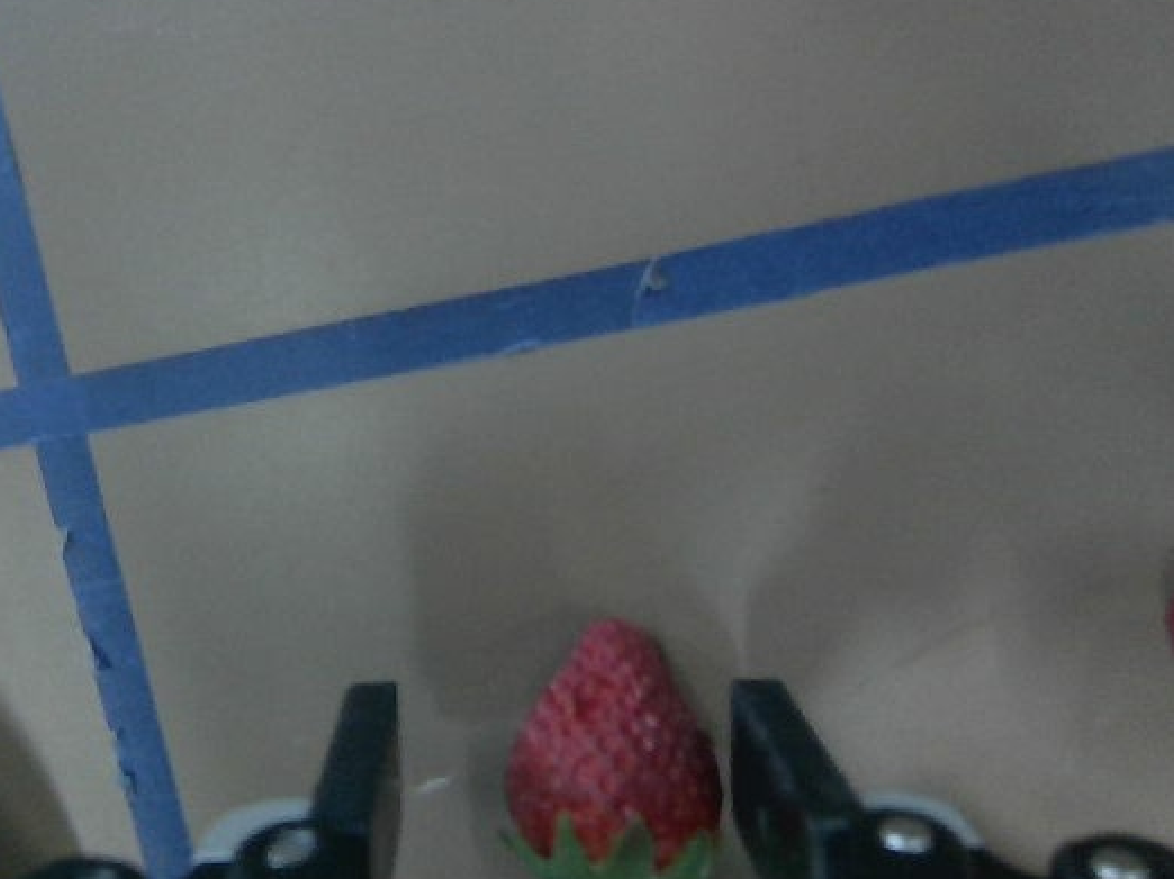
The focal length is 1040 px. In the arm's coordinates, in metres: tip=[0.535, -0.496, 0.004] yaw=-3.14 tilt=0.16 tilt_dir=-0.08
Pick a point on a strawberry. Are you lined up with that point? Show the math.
Strawberry: at (612, 778)
Where the gripper would land: (563, 740)
Error right in the image ≈ 0.009 m
Error up in the image ≈ 0.005 m (measured in the arm's xy plane; from this camera angle, the point appears below the landing spot)
Image right, in the arm's axes = (cos(yaw), sin(yaw)) = (cos(-3.14), sin(-3.14)) = (-1.000, -0.002)
Image up, in the arm's axes = (-sin(yaw), cos(yaw)) = (0.002, -1.000)
Move = error right × image right + error up × image up = 0.009 × (-1.000, -0.002) + 0.005 × (0.002, -1.000) = (-0.009, -0.005) m
Goal = tip + move = (0.535, -0.496) + (-0.009, -0.005) = (0.526, -0.501) m
Distance to move = √((-0.009)² + (-0.005)²) = 0.010 m
Lined up (within 0.02 m)? 0.010 < 0.02, so yes
